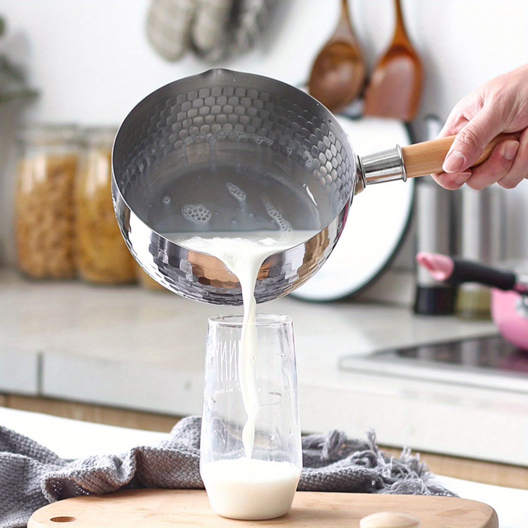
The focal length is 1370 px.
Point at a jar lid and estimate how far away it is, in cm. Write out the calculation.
Position in the image: (48, 134)
Endpoints: (17, 134), (79, 134)
Span in the image = 79 − 17 = 62 px
True span ≈ 9.7 cm
Depth = focal length × true span ÷ span in the image = 1370 × 9.7 ÷ 62 = 214.3 cm
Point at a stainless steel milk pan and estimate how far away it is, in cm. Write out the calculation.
Position in the image: (241, 180)
Endpoints: (112, 190), (442, 159)
Span in the image = √((442 − 112)² + (190 − 159)²) = 331 px
True span ≈ 24.9 cm
Depth = focal length × true span ÷ span in the image = 1370 × 24.9 ÷ 331 = 103.1 cm
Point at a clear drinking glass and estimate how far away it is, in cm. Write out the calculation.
Position in the image: (271, 409)
Endpoints: (252, 519), (257, 316)
Span in the image = √((257 − 252)² + (519 − 316)²) = 203 px
True span ≈ 14.1 cm
Depth = focal length × true span ÷ span in the image = 1370 × 14.1 ÷ 203 = 95.2 cm
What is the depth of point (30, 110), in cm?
228.9
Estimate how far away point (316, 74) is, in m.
1.806
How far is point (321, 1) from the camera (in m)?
1.881
